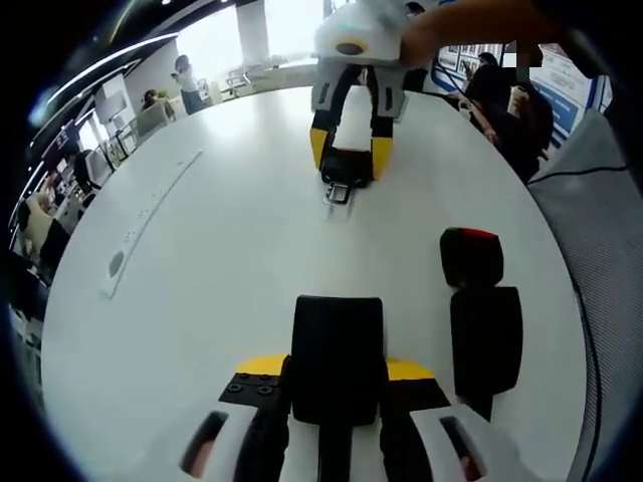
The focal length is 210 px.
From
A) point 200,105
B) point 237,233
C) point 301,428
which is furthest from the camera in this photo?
point 200,105

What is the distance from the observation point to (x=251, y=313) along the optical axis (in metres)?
0.142

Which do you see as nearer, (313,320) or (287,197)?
(313,320)

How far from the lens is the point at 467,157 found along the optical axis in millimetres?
257

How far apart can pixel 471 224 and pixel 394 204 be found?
3.33 inches

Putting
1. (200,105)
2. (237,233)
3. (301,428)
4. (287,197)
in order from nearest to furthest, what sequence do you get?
(301,428), (237,233), (287,197), (200,105)

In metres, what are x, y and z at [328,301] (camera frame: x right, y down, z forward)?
(-0.002, 0.023, 0.107)

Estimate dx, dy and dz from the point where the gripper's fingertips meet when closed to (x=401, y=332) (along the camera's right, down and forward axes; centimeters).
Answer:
(4.3, -0.7, 1.5)

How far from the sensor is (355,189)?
20.9cm

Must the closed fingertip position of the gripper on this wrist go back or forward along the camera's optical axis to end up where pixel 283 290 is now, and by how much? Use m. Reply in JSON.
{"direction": "forward", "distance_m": 0.036}

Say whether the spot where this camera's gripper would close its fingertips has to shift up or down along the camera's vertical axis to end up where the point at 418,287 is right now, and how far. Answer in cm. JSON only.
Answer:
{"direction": "up", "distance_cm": 3.5}

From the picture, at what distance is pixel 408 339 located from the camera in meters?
0.128

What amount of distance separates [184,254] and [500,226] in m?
0.335

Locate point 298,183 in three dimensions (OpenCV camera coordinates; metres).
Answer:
(-0.035, -0.079, 0.219)

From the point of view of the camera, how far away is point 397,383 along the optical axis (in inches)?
3.00

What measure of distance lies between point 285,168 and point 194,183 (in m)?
0.139

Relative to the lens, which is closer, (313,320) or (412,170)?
(313,320)

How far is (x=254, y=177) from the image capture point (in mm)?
233

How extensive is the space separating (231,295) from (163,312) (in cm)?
7.6

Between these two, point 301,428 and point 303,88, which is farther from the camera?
point 303,88

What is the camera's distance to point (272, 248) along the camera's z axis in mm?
173

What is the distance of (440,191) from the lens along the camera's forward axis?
0.207 m

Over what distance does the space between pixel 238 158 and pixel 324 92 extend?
15.8 centimetres

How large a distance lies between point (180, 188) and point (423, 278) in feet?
1.073

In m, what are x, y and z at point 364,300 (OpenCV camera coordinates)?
(0.017, 0.023, 0.108)

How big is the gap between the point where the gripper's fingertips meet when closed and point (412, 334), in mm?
53

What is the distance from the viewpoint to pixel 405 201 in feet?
0.651
